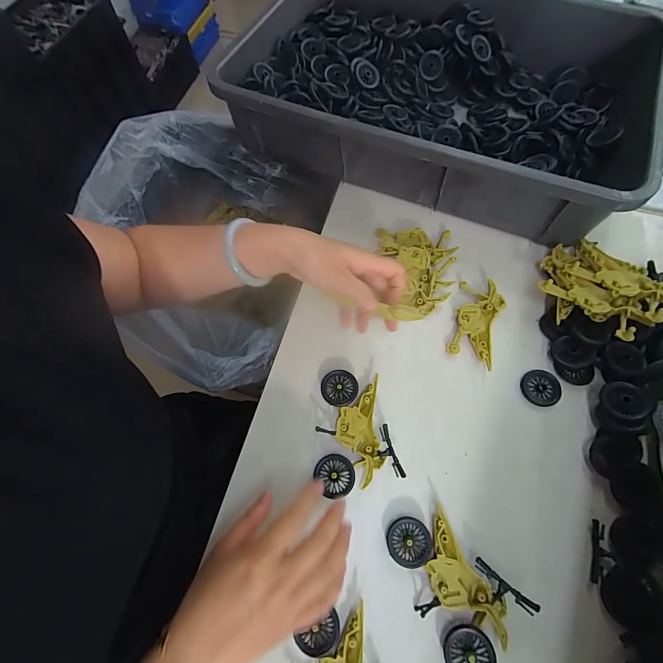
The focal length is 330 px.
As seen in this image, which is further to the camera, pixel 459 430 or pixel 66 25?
pixel 66 25

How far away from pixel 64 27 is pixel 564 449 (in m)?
1.836

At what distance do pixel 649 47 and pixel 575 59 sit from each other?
85mm

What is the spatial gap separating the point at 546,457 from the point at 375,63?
1.809 ft

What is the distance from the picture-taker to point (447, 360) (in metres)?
0.354

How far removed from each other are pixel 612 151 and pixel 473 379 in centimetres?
33.4

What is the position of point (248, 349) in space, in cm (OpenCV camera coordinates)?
(-11.9, 2.5, 46.6)

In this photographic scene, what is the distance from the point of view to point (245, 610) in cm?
21.4

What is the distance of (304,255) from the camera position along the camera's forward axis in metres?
0.283

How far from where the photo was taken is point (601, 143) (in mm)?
405

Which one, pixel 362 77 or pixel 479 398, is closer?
pixel 479 398

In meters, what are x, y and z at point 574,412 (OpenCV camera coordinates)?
(0.245, 0.082, 0.328)

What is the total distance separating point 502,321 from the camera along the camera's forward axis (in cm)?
37.2

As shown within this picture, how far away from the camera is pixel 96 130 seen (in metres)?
1.104

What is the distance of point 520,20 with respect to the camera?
1.541 ft

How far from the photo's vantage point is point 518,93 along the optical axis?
48.2 centimetres

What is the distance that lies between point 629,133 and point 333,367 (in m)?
0.448

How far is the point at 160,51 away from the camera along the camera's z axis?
1573 mm

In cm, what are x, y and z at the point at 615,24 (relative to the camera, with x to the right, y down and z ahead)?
(37.7, -40.8, 43.3)

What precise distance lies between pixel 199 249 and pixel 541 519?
0.401 meters

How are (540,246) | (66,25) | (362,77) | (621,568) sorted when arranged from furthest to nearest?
(66,25), (362,77), (540,246), (621,568)

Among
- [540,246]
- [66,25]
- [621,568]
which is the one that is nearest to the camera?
[621,568]

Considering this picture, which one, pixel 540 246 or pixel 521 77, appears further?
pixel 521 77
